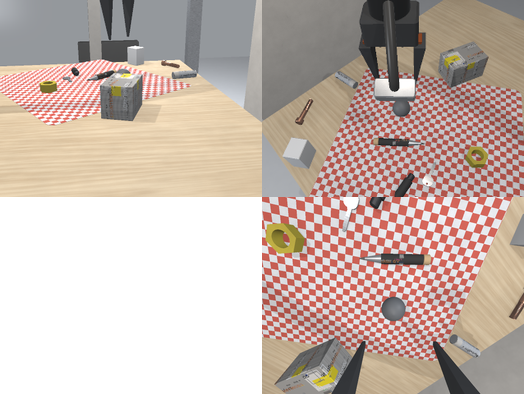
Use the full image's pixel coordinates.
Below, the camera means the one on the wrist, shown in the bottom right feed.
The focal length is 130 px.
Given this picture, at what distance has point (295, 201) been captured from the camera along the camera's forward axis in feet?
0.60

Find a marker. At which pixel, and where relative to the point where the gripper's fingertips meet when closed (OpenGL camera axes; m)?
[400, 259], offset (0.005, 0.104, -0.072)

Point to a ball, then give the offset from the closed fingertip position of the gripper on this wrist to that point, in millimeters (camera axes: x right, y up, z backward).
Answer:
(393, 308), offset (-6, 26, -78)

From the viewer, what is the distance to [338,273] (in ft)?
0.73

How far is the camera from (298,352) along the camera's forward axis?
11.37 inches

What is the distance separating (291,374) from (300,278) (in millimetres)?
170

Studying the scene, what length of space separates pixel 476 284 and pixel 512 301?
0.280 feet

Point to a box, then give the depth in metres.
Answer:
(315, 369), 0.212 metres

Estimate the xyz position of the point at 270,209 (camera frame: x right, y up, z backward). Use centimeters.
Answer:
(-17.8, 12.5, -18.6)

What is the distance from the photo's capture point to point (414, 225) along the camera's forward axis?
0.20 m

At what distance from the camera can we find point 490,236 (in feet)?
0.67

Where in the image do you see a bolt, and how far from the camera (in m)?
(518, 308), 0.242 m

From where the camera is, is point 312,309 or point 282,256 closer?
point 282,256

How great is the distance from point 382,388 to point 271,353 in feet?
0.91

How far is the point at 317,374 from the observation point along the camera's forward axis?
216 mm

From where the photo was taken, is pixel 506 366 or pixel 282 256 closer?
pixel 282 256

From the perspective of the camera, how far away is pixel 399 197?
0.18 m

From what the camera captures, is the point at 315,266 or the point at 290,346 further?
the point at 290,346

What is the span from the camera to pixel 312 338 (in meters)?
0.27

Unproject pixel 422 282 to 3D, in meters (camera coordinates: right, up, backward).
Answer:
(0.053, 0.024, -0.231)

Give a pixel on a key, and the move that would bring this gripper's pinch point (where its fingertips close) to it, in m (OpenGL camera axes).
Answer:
(350, 206), offset (-0.067, 0.175, -0.056)

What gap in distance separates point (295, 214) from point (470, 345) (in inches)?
15.41

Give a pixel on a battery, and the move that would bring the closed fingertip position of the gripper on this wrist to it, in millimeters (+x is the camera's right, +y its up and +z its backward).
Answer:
[464,346], offset (142, -57, -135)
